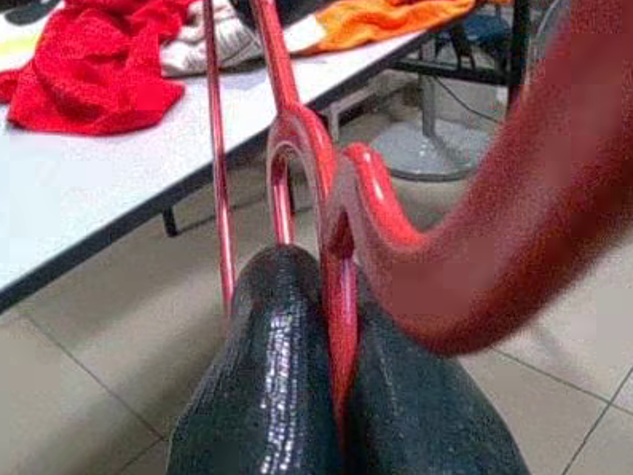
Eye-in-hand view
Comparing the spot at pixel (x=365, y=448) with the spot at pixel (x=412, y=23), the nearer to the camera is the spot at pixel (x=365, y=448).
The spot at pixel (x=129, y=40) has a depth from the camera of 65.7 cm.
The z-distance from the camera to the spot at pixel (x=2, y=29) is 82.2 cm.
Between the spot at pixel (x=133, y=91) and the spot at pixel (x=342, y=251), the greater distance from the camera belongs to the spot at pixel (x=133, y=91).
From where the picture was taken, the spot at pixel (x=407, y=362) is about 6.8 cm away.
